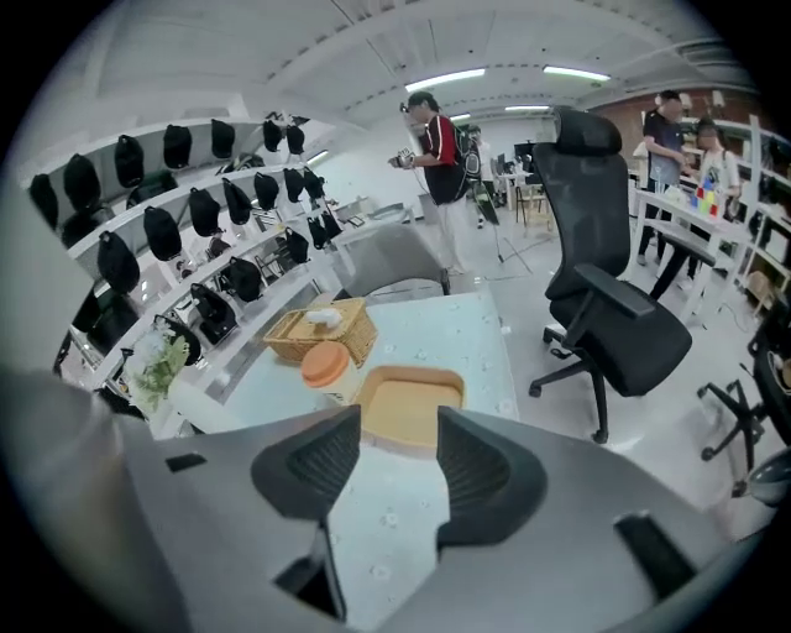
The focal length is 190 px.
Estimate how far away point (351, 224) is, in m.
1.51
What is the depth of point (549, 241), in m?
1.94
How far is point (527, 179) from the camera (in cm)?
159.3
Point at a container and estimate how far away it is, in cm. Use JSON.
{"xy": [328, 366], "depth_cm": 26.0}
